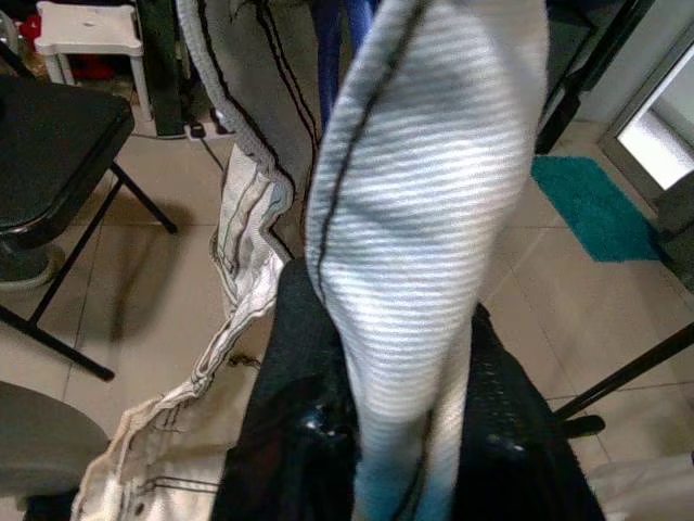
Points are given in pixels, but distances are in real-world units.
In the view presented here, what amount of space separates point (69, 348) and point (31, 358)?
0.463 ft

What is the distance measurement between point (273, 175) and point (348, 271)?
0.176 ft

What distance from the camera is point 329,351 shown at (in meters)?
0.063

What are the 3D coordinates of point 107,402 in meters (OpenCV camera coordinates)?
(-0.455, 0.282, 0.836)

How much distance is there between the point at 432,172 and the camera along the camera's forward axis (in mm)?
53

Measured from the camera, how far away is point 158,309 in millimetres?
951

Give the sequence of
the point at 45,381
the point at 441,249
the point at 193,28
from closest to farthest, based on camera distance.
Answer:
1. the point at 441,249
2. the point at 193,28
3. the point at 45,381

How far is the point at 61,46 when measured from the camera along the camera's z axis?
1.139 metres

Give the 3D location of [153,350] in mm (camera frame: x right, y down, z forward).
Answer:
(-391, 194, 890)

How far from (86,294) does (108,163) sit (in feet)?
1.102

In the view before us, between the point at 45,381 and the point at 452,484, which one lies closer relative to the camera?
the point at 452,484

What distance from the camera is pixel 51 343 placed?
0.786m

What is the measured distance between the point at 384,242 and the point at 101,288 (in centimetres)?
107.7

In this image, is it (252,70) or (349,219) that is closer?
(349,219)

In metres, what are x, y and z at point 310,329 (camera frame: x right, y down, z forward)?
(-0.005, 0.011, 0.066)

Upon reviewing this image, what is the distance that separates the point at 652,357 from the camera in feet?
2.135

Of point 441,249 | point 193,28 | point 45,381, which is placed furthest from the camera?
point 45,381

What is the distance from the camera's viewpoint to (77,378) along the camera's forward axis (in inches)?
34.01

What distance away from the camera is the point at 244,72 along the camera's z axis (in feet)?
0.281

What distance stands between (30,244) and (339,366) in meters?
0.753

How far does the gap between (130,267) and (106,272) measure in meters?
0.051

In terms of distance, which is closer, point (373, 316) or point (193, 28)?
point (373, 316)

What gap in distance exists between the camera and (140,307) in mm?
952
